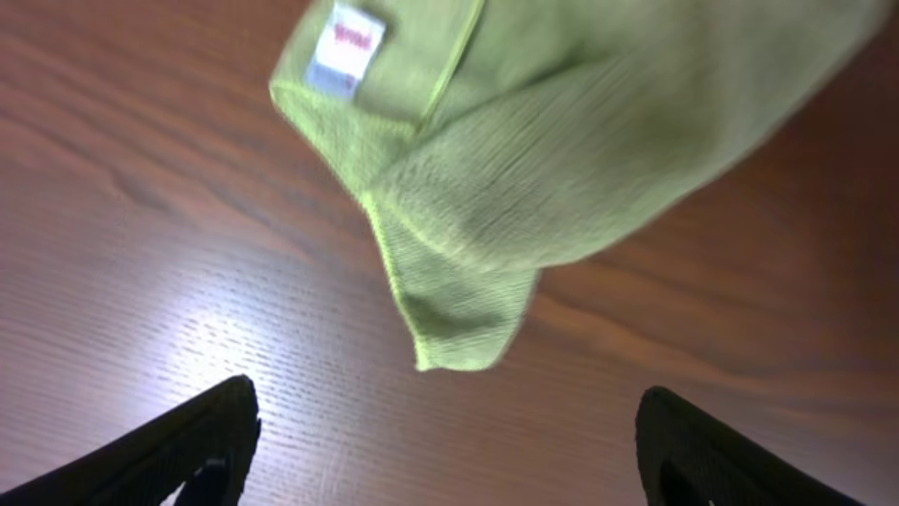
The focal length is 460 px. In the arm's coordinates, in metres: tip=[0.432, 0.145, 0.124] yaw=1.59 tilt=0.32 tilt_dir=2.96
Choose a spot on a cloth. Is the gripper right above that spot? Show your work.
Cloth: at (544, 114)
Where the gripper would land: (429, 292)
Offset right in the image ≈ 0.051 m
Offset up in the image ≈ 0.083 m
Image right, in the arm's axes = (cos(yaw), sin(yaw)) = (cos(1.59), sin(1.59)) = (-0.019, 1.000)
Image up, in the arm's axes = (-sin(yaw), cos(yaw)) = (-1.000, -0.019)
Move = offset right · image right + offset up · image up = 0.051 · (-0.019, 1.000) + 0.083 · (-1.000, -0.019) = (-0.084, 0.049) m
New position = tip + move = (0.432, 0.145) + (-0.084, 0.049) = (0.348, 0.194) m
Distance to move = √((-0.084)² + 0.049²) = 0.097 m
Lined up (within 0.02 m)? 0.097 ≥ 0.02, so no
